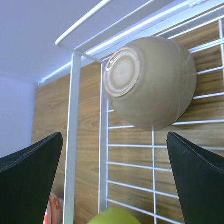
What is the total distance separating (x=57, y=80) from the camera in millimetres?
545

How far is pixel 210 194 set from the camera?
0.248 ft

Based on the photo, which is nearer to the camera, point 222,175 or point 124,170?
point 222,175

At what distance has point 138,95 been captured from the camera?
18.1 centimetres

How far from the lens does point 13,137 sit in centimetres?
66.2

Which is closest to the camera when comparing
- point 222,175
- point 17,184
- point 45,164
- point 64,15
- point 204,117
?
point 222,175

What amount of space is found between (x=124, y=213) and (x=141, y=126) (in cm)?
11.4

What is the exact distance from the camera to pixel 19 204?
3.55 inches

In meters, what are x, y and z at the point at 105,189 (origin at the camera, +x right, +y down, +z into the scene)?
(-0.009, 0.114, 0.269)

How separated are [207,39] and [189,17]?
0.054m

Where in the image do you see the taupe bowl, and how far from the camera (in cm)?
(150, 81), 17.7 cm

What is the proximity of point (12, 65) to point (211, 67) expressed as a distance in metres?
0.539

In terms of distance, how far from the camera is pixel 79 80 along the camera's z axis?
0.866 feet

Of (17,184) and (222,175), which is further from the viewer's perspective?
(17,184)

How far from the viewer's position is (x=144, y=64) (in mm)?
178

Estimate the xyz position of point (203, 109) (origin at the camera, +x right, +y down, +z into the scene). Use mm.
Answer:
(115, -3, 223)

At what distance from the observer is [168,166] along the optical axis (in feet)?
0.816

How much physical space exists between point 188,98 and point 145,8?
10.0 cm
